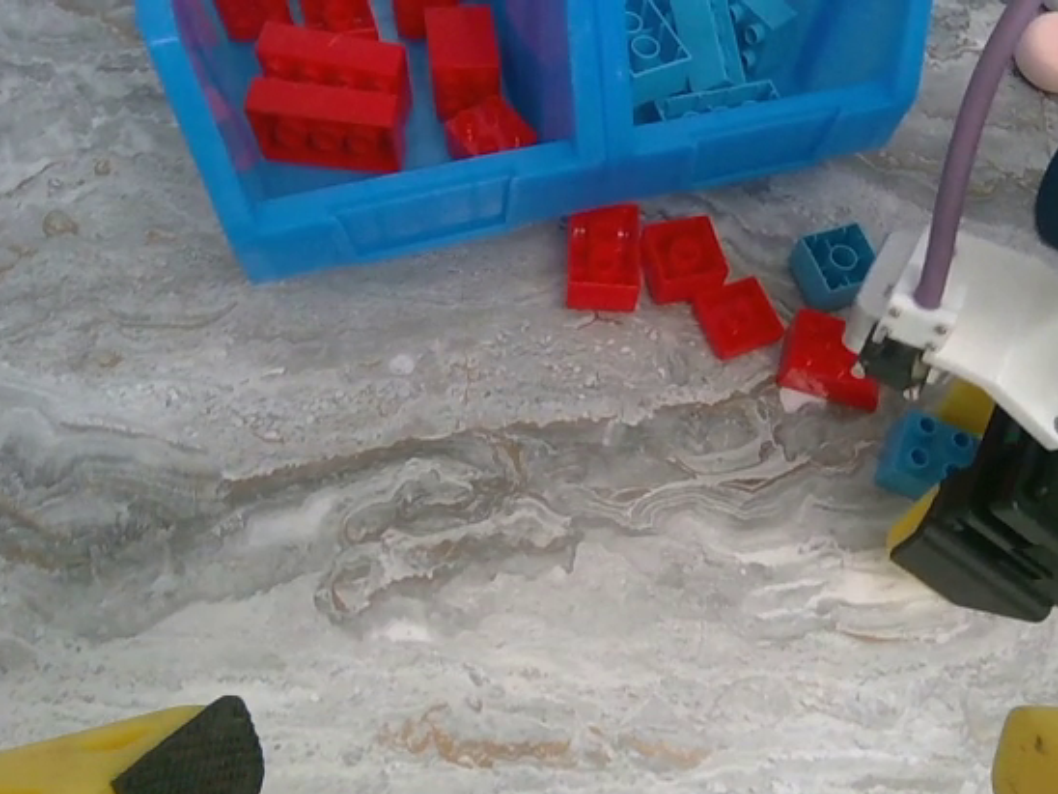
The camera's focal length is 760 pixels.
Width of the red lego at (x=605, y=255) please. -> ~3.2 centimetres
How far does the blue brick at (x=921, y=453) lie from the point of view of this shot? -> ~32.4 centimetres
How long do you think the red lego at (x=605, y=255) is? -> ~4.6 centimetres
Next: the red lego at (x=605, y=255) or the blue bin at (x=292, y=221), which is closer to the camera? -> The blue bin
